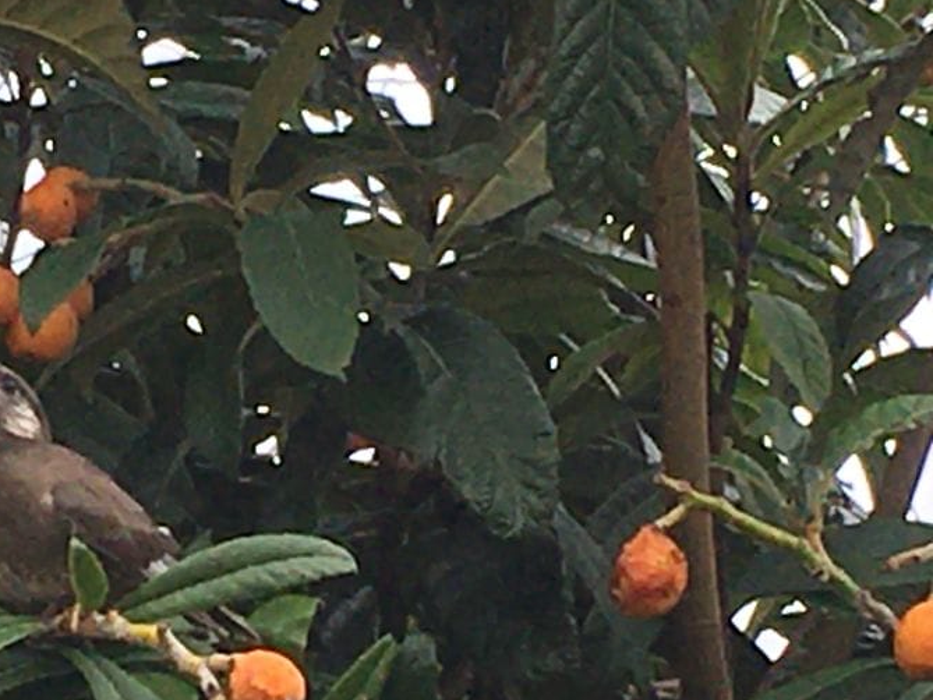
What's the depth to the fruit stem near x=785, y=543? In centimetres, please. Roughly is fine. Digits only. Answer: 215
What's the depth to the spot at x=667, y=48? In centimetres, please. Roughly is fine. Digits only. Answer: 215
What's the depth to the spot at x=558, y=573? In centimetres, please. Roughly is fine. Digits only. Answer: 238
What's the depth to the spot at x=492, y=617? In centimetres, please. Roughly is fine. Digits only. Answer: 237
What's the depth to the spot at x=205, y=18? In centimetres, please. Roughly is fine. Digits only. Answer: 251
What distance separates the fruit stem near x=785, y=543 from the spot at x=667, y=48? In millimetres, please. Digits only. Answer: 268
